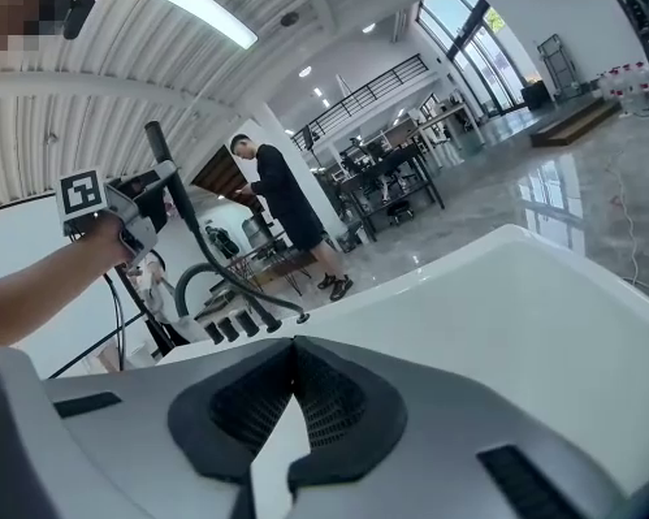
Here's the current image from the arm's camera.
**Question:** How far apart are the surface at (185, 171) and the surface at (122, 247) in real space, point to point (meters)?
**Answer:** 4.14

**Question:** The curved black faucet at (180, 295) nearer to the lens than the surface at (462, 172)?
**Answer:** Yes

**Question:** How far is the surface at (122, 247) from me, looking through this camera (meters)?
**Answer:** 0.19

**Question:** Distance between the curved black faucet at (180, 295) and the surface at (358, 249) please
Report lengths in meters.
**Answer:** 2.46

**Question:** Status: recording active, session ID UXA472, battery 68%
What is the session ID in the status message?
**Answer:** The session ID is UXA472.

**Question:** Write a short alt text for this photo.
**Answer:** A wrist-camera view over a bathtub and its faucet in a large open room, with a person standing in the background.

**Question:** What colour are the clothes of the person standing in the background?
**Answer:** Black

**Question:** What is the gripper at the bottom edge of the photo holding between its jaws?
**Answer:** It doesn't appear to be holding anything.

